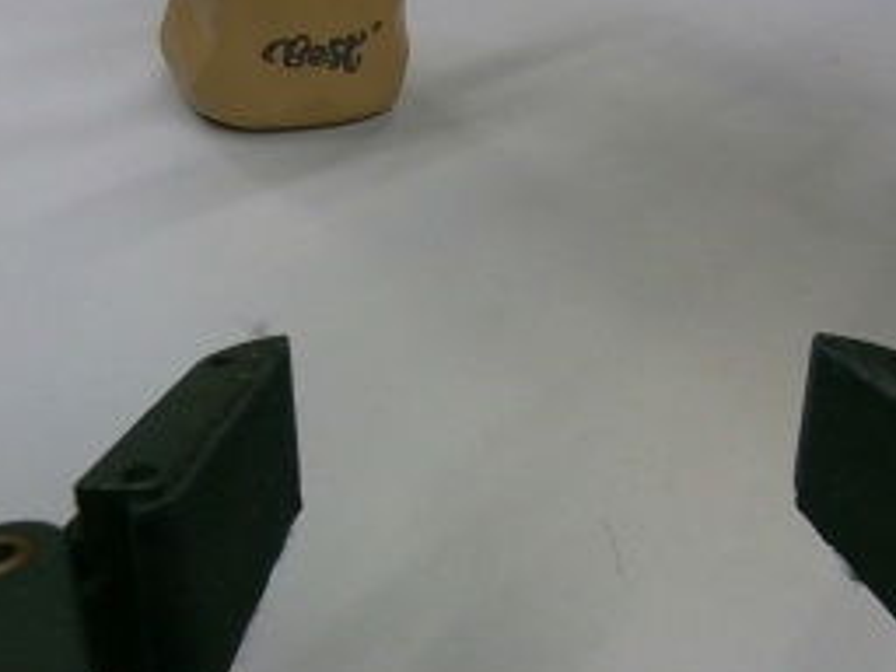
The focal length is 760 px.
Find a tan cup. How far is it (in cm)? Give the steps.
Pixel: (285, 22)
Opposite edges: (166, 19), (404, 19)
Span in pixels = 404 − 166 = 238 px
Actual span ≈ 7.6 cm
Depth = focal length × actual span / span in pixels = 760 × 7.6 / 238 = 24.3 cm
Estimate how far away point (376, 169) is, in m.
0.260
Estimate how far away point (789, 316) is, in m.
0.247
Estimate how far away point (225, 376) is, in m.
0.087
